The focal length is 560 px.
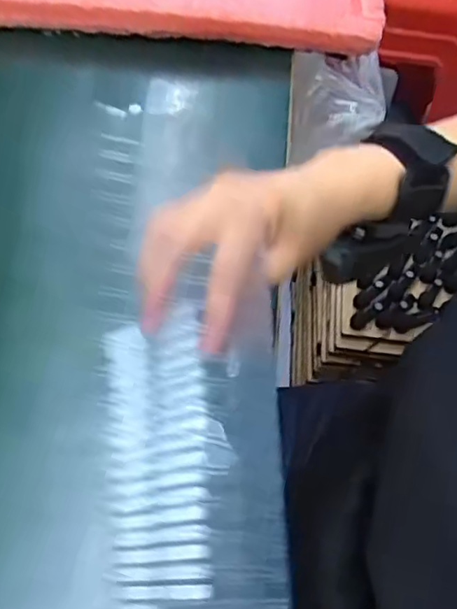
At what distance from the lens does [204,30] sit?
502 mm

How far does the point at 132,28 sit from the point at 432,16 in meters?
0.69

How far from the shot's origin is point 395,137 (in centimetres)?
33.1

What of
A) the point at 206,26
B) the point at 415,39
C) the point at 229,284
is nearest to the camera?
the point at 229,284

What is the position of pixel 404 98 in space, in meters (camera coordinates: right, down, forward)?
(0.462, -0.525, 1.619)

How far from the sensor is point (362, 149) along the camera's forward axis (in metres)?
0.34

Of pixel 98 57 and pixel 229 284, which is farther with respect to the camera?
pixel 98 57

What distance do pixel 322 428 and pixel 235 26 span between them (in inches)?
13.18

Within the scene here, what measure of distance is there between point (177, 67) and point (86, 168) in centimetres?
13.0

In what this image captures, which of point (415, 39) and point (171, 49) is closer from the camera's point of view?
point (171, 49)

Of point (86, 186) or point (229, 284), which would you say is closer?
point (229, 284)

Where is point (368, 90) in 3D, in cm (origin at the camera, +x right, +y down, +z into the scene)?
(18.1, -27.2, 80.3)

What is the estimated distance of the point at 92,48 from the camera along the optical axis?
0.51 meters

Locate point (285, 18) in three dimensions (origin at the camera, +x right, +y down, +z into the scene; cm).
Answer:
(4.7, -23.8, 52.7)

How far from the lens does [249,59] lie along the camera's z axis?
0.53 m

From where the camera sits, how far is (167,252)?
28.2 cm

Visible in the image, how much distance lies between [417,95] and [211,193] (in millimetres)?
1477

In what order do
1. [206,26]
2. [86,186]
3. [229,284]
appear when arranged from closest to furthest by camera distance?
[229,284] < [206,26] < [86,186]

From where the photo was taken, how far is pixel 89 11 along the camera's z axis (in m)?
0.49

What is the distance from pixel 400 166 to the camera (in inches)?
12.79

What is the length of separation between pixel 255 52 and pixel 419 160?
0.25 meters

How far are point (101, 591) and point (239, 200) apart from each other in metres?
0.24

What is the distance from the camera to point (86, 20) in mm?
493
